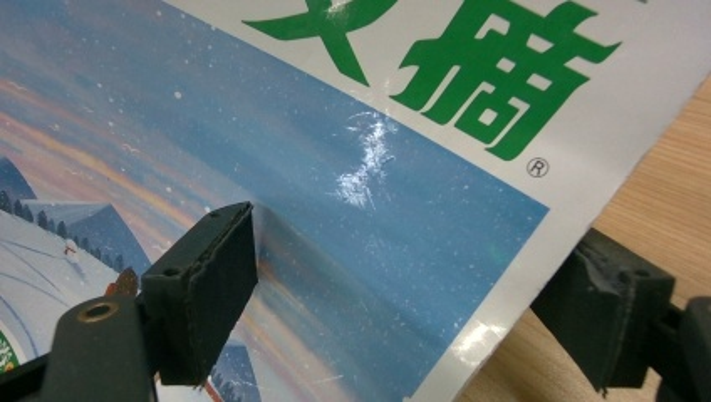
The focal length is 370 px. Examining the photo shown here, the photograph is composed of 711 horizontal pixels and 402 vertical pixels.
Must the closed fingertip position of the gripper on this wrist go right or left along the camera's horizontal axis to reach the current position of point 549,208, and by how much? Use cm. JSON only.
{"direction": "right", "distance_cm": 2.9}

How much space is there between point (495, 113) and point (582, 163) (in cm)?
1.9

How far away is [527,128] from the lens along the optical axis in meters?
0.071

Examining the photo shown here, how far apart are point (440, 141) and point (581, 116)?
0.087ft

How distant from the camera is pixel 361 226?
0.086m

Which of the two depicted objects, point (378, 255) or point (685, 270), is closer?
point (378, 255)

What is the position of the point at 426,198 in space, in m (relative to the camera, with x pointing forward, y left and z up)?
(0.079, -0.016, 0.000)

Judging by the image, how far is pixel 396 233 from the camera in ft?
0.273

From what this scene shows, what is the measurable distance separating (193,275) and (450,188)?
52 millimetres

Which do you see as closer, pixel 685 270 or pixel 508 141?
pixel 508 141

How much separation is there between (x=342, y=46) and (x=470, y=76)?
0.100 feet

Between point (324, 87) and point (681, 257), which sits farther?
point (681, 257)

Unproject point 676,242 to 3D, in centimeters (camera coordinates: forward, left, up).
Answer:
(12.4, -11.0, -1.4)

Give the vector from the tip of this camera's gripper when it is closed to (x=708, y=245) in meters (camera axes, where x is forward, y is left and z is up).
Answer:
(0.008, -0.108, -0.008)

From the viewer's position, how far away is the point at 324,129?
87 mm

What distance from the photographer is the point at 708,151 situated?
0.140m

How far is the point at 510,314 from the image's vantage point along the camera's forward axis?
0.076 m

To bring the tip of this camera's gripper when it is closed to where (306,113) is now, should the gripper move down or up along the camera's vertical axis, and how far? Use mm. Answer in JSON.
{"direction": "up", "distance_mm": 28}

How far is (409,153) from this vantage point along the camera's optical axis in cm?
8.0

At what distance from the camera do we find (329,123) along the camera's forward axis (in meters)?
0.087

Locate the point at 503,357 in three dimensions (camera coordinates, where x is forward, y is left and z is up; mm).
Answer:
(118, -49, -51)

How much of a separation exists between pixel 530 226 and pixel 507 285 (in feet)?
0.043

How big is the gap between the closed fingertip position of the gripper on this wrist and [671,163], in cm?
12.0

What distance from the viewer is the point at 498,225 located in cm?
7.3

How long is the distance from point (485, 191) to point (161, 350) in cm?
6.7
